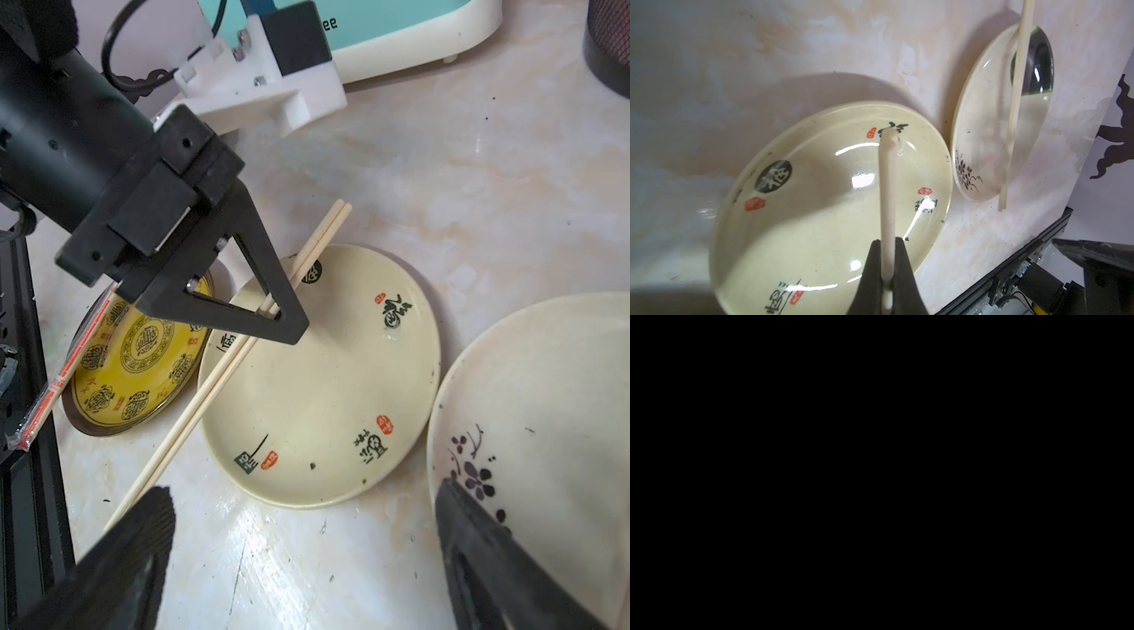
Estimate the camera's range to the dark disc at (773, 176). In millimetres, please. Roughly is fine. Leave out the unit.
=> 82
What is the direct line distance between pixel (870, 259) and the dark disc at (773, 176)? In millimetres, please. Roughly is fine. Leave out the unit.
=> 56
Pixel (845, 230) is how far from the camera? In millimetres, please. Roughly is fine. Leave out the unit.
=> 122
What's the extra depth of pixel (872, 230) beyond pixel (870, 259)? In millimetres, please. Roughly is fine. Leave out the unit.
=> 57
